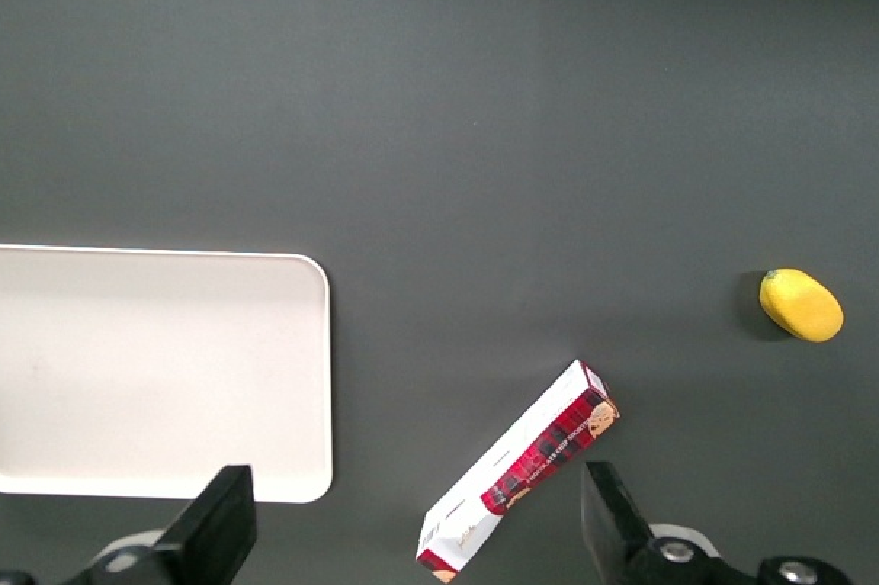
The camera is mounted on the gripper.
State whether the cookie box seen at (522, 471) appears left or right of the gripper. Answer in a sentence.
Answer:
The answer is right.
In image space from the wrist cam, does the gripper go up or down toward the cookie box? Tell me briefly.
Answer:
Down, in its own frame.
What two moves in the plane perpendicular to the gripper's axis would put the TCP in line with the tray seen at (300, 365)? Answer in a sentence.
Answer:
Move 0.141 metres to the left and 0.093 metres down.
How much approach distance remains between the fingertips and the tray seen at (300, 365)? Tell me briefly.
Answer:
0.389 metres along the approach axis.
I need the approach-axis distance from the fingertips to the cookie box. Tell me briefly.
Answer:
Estimated 0.321 metres.
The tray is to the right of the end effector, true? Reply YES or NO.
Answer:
NO
